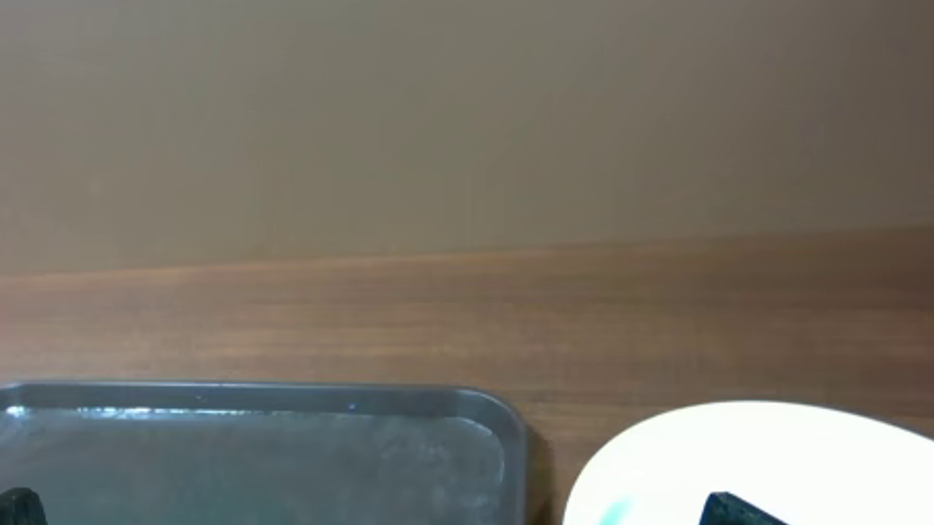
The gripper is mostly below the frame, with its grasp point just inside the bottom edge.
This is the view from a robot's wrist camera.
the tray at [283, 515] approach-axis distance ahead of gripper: 20cm
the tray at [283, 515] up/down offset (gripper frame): down 19cm
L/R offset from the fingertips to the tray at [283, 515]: left 5cm
